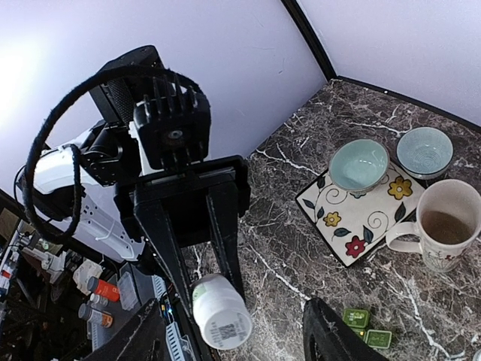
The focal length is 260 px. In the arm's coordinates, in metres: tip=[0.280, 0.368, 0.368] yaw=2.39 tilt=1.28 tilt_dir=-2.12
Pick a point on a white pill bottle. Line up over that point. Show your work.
White pill bottle: at (222, 319)
Going straight down, the gripper lands at: (363, 348)
Error right in the picture ≈ -0.016 m
Error up in the picture ≈ 0.001 m
Picture right, in the arm's axes = (cos(yaw), sin(yaw)) = (cos(2.39), sin(2.39)) = (-0.731, 0.683)
Picture up, in the arm's axes = (-sin(yaw), cos(yaw)) = (-0.683, -0.731)
Move = error right * picture right + error up * picture up = -0.016 * (-0.731, 0.683) + 0.001 * (-0.683, -0.731) = (0.011, -0.012) m
New position = tip + move = (0.280, 0.368) + (0.011, -0.012) = (0.291, 0.356) m
Distance to move = sqrt(0.011^2 + (-0.012)^2) = 0.016 m
Lined up before the move (within 0.02 m)? 0.016 < 0.02, so yes
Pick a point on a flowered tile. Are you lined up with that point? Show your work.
Flowered tile: at (351, 222)
Going straight down, the gripper lands at: (363, 348)
Error right in the picture ≈ 0.031 m, after correcting for the viewing angle (in raw pixels, the point is left of the landing spot)
Error up in the picture ≈ 0.227 m
Picture right, in the arm's axes = (cos(yaw), sin(yaw)) = (cos(2.39), sin(2.39)) = (-0.731, 0.683)
Picture up, in the arm's axes = (-sin(yaw), cos(yaw)) = (-0.683, -0.731)
Move = error right * picture right + error up * picture up = 0.031 * (-0.731, 0.683) + 0.227 * (-0.683, -0.731) = (-0.178, -0.145) m
New position = tip + move = (0.280, 0.368) + (-0.178, -0.145) = (0.102, 0.223) m
Distance to move = sqrt((-0.178)^2 + (-0.145)^2) = 0.230 m
Lined up (within 0.02 m)? 0.230 >= 0.02, so no
